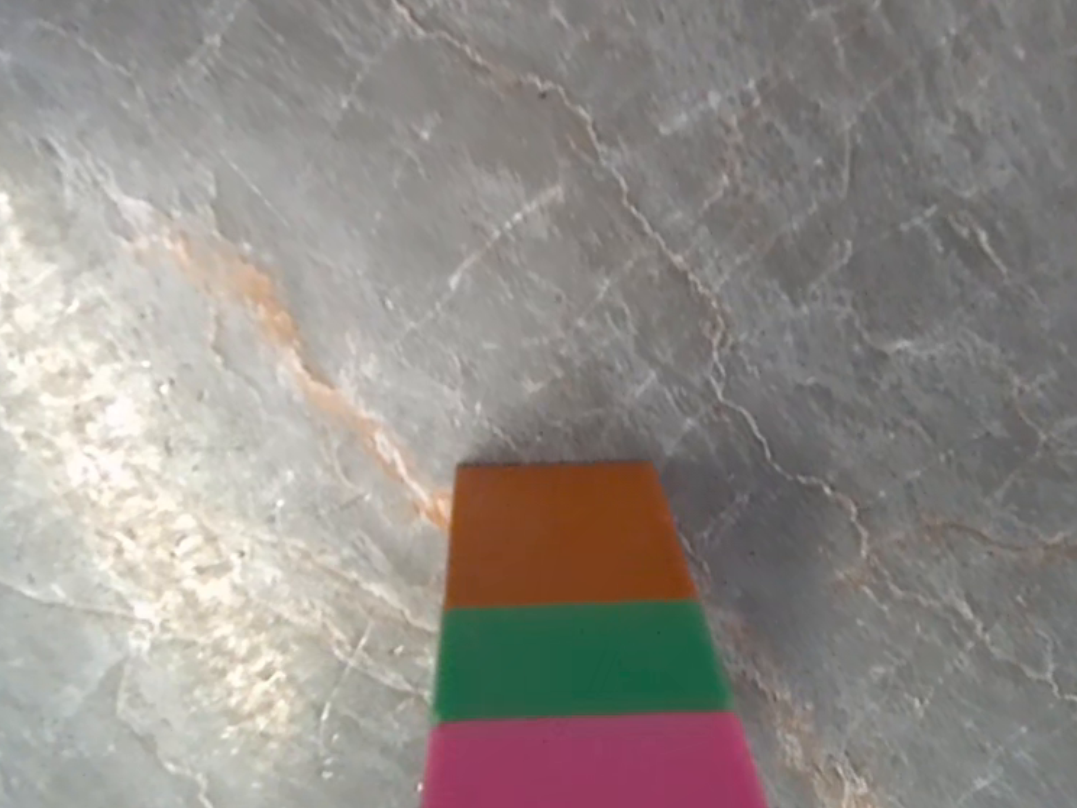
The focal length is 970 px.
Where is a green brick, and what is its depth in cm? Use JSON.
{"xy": [547, 661], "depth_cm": 10.1}
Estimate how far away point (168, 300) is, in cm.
14.0
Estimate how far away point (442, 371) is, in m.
0.15
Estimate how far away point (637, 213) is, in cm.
14.3
